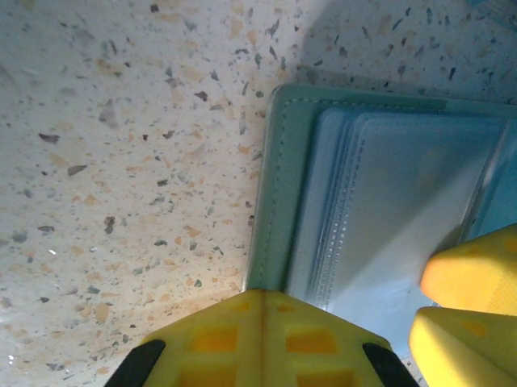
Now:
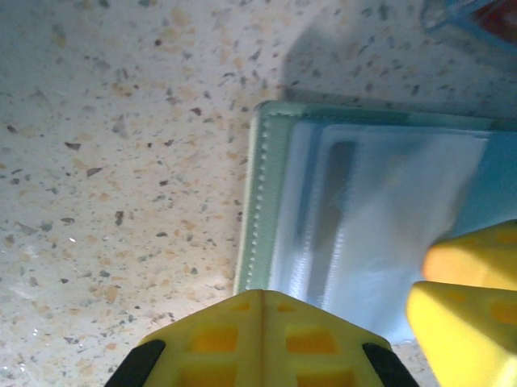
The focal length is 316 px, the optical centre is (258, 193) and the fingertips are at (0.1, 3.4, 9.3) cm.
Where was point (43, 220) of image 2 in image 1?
[15, 229]
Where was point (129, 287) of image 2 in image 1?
[123, 304]
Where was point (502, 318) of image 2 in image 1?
out of view
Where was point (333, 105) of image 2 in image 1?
[362, 90]
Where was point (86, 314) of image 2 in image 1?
[72, 336]
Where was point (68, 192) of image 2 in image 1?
[45, 195]
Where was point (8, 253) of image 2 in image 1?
out of view
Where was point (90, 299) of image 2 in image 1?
[77, 319]
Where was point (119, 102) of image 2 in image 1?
[107, 84]
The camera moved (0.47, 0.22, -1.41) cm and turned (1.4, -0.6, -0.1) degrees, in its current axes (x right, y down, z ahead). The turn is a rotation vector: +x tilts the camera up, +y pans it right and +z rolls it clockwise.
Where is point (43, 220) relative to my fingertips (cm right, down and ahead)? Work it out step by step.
Same point in image 1: (15, 229)
Lens distortion: small
Corrected for the turn = (15, 229) rotated by (-1.4, 0.6, 0.1) degrees = (19, 236)
Disparity in x = 19 - 43 = -24 px
Pixels from centre = 19 - 258 = -239 px
Depth = (focal length · move right - pixels from centre · move ahead) / disparity = (316 · 0.47 - (-239) · (-1.41)) / (-24) = (148.52 - 336.99) / (-24) = -188.47 / (-24) = 7.9 cm
Right of the camera = (x - centre x) · depth / focal length = (43 - 258) · 7.9 / 316 = -5.4 cm
Down from the camera = (y - centre y) · depth / focal length = (220 - 193) · 7.9 / 316 = 0.7 cm
From the fingertips = (right, down, depth) - fingertips = (-5.4, 0.7, 7.9) - (0.1, 3.4, 9.3) = (-5.5, -2.7, -1.4) cm
Between the fingers? no
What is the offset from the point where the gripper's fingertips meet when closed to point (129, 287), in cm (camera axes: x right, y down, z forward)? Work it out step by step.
Same point in image 1: (123, 304)
Lens distortion: small
Corrected for the turn = (123, 304) rotated by (-1.4, 0.6, 0.1) degrees = (126, 312)
Disparity in y = 312 - 287 = 25 px
Pixels from centre = 312 - 193 = 119 px
Depth = (focal length · move down - pixels from centre · move ahead) / disparity = (316 · 0.22 - 119 · (-1.41)) / 25 = (69.52 - (-167.79)) / 25 = 237.31 / 25 = 9.5 cm
Right of the camera = (x - centre x) · depth / focal length = (129 - 258) · 9.5 / 316 = -3.9 cm
Down from the camera = (y - centre y) · depth / focal length = (287 - 193) · 9.5 / 316 = 2.8 cm
From the fingertips = (right, down, depth) - fingertips = (-3.9, 2.8, 9.5) - (0.1, 3.4, 9.3) = (-4.0, -0.6, 0.2) cm
Between the fingers? maybe
